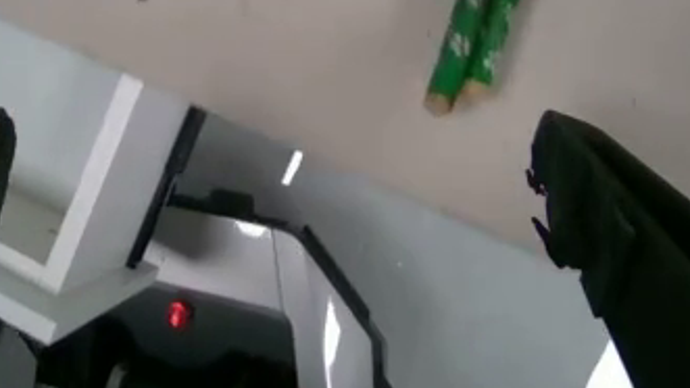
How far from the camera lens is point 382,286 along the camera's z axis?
0.989m

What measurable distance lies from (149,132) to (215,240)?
250 mm

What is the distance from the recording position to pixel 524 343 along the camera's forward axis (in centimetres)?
98.7

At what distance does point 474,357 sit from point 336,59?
0.873 metres

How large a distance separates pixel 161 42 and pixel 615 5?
120 millimetres

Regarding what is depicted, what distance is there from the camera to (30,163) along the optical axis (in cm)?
61.5

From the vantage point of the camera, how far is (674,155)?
0.182 metres

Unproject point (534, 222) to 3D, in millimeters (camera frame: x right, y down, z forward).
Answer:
(46, 7, 182)

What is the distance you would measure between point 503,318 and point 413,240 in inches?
6.22

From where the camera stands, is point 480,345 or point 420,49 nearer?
point 420,49

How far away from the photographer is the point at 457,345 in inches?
39.23

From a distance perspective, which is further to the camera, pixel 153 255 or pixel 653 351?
pixel 153 255

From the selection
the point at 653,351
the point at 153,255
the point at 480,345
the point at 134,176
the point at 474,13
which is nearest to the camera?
the point at 653,351

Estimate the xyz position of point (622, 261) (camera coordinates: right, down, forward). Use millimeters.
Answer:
(39, 9, 106)

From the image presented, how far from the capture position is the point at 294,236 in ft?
2.488

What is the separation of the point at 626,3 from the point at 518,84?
0.108 feet

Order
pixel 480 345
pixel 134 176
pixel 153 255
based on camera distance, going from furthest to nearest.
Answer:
1. pixel 480 345
2. pixel 153 255
3. pixel 134 176

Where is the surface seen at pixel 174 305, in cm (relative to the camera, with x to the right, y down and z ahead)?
(-19.6, 12.7, 75.9)

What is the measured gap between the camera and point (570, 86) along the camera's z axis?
0.182 m

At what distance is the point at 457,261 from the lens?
96.9cm

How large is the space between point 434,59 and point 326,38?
0.096ft

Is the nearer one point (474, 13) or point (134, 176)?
point (474, 13)

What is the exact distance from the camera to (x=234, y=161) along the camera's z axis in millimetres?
970
